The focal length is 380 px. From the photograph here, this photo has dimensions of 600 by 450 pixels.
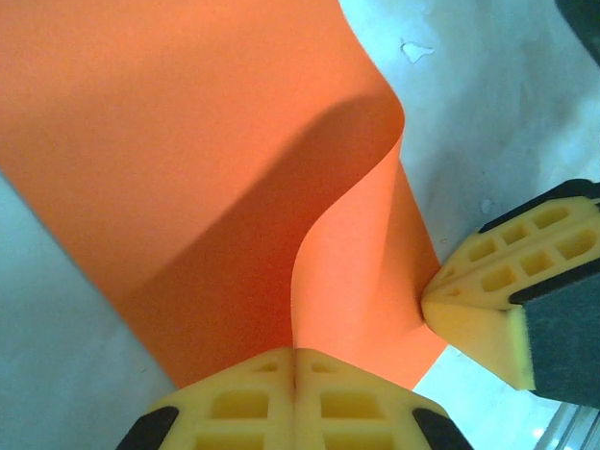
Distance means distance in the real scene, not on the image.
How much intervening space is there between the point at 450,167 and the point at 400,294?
0.175 ft

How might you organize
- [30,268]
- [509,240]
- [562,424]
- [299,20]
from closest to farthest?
[30,268], [299,20], [509,240], [562,424]

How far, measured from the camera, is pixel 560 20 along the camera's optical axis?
0.190 meters

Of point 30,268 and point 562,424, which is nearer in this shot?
point 30,268

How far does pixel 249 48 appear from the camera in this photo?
0.097 metres

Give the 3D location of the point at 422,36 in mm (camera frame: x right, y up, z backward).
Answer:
(43, 66, -134)

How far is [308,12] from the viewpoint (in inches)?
4.19

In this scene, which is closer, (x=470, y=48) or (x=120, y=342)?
(x=120, y=342)

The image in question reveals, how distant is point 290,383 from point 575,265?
0.275 feet

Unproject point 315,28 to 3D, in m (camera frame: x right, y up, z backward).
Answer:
(0.005, 0.056, -0.108)

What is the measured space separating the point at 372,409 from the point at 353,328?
50mm

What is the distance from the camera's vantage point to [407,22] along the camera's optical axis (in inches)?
5.08

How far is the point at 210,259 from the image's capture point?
0.095 meters

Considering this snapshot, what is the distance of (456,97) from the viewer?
147 millimetres

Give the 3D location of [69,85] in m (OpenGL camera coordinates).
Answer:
(-0.047, 0.028, -0.075)

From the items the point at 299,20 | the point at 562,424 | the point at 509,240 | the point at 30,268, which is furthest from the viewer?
the point at 562,424

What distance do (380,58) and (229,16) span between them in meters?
0.053

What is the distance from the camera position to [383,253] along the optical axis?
5.03 inches

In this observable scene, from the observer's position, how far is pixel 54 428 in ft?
0.253

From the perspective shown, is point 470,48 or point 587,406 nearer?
point 587,406

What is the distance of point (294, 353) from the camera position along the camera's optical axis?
8.7cm

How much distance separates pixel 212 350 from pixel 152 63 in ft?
0.230

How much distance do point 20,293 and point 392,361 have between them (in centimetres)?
11.4
